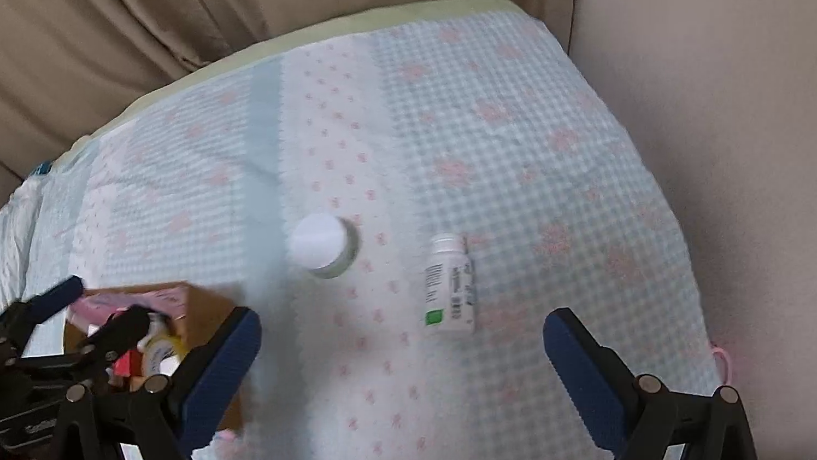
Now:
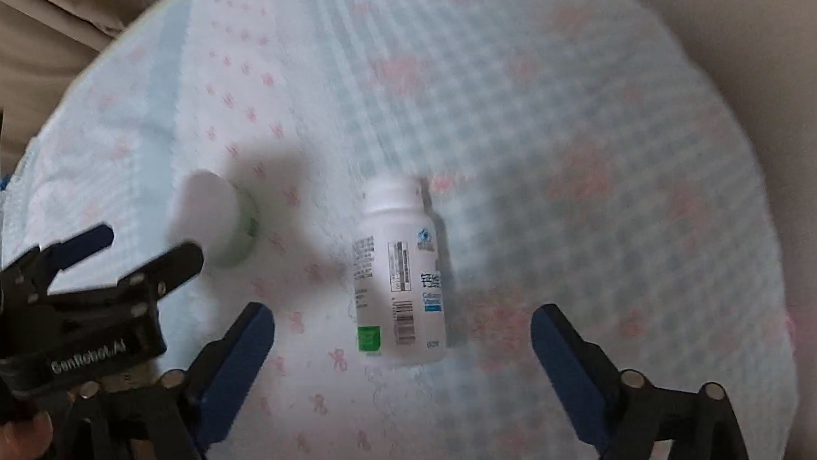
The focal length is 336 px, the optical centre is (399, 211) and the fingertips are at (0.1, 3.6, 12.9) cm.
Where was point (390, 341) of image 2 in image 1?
[447, 317]
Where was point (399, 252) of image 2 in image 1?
[455, 272]
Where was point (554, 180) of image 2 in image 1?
[537, 243]
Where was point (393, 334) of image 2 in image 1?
[449, 314]
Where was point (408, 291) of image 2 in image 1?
[459, 292]
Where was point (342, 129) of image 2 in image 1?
[415, 201]
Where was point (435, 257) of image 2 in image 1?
[471, 278]
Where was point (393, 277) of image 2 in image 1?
[452, 285]
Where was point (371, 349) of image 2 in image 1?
[436, 322]
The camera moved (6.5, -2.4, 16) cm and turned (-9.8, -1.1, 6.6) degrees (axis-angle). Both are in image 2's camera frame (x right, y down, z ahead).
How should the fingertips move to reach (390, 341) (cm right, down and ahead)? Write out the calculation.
Same point in image 1: (447, 317)
Lens distortion: small
With the camera's turn undone = (447, 317) rotated by (9.8, 1.1, -6.6) degrees = (460, 251)
Disparity in y = 251 − 341 = -90 px
Pixels from centre = 251 − 211 = 40 px
Depth = (focal length × move down − pixels from centre × move ahead) / disparity = (336 × (-2.4) − 40 × 16) / (-90) = (-806.4 − 640) / (-90) = -1446.4 / (-90) = 16.1 cm
Right of the camera ≈ -0.5 cm
Down from the camera ≈ 6.6 cm
Offset = (right, down, depth) − fingertips = (-0.5, 6.6, 16.1) − (0.1, 3.6, 12.9) = (-0.6, 3.0, 3.2) cm
Between the fingers? no
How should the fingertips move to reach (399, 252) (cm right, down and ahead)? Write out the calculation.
Same point in image 1: (455, 272)
Lens distortion: small
With the camera's turn undone = (455, 272) rotated by (9.8, 1.1, -6.6) degrees = (464, 207)
Disparity in x = 464 − 399 = 65 px
Pixels from centre = 464 − 399 = 65 px
Depth = (focal length × move right − pixels from centre × move ahead) / disparity = (336 × 6.5 − 65 × 16) / 65 = (2184 − 1040) / 65 = 1144 / 65 = 17.6 cm
Right of the camera = (x − centre x) × depth / focal length = (399 − 399) × 17.6 / 336 = 0.0 cm
Down from the camera = (y − centre y) × depth / focal length = (252 − 211) × 17.6 / 336 = 2.1 cm
Offset = (right, down, depth) − fingertips = (0.0, 2.1, 17.6) − (0.1, 3.6, 12.9) = (-0.1, -1.5, 4.7) cm
Between the fingers? no
